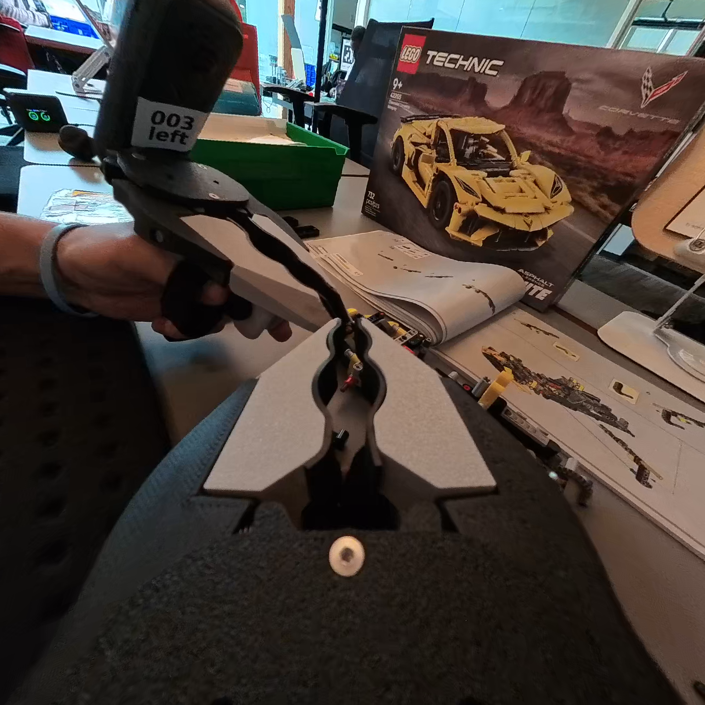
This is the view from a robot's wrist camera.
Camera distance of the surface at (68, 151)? I'd estimate 51.0 cm.
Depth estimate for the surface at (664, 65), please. It's 27.7 cm away.
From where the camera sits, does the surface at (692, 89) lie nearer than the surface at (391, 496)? Nope
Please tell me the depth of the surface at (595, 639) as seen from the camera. About 4.1 cm.
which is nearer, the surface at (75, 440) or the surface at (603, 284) Closer: the surface at (75, 440)
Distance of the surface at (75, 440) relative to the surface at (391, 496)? Somewhere around 18.6 cm.
